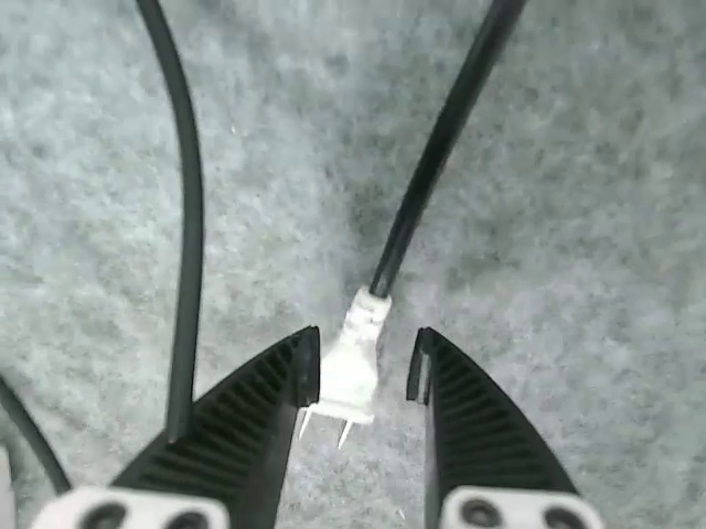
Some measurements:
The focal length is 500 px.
**Pixel [76, 111] — depth?
(a) 11 cm
(b) 7 cm**
(a) 11 cm

**How far back from the lens is pixel [64, 453]?
(a) 24 cm
(b) 17 cm**
(b) 17 cm

**In terms of distance to the camera, which is greater: pixel [638, 395] or pixel [339, 39]?
(a) pixel [339, 39]
(b) pixel [638, 395]**
(b) pixel [638, 395]

**How far away from the viewer does pixel [505, 125] sit?
(a) 5 cm
(b) 7 cm
(c) 11 cm
(d) 17 cm**
(c) 11 cm

**Depth estimate for pixel [393, 409], please.
(a) 15 cm
(b) 7 cm**
(a) 15 cm

**Estimate depth: pixel [515, 304].
(a) 13 cm
(b) 9 cm**
(a) 13 cm

**how far between pixel [505, 125] and pixel [64, 453]
(a) 24 cm
(b) 17 cm**
(b) 17 cm

